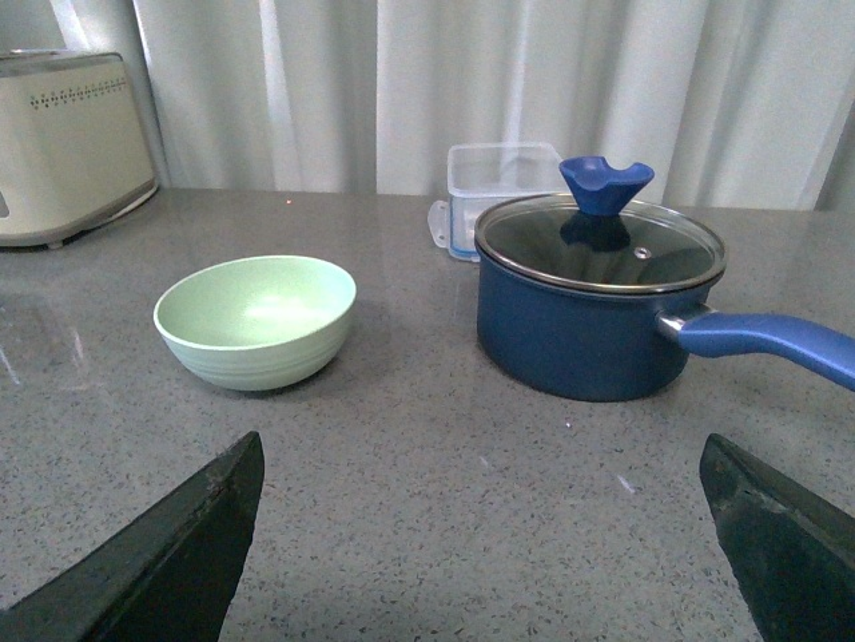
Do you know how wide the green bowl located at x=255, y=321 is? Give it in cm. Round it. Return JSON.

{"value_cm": 12}

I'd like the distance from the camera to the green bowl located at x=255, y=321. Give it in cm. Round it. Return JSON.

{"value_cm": 42}

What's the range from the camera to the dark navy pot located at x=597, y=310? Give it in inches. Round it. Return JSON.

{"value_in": 12}

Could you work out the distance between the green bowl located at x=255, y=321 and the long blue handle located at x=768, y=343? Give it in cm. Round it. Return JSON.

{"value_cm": 34}

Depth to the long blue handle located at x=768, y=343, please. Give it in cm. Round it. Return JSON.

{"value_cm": 26}

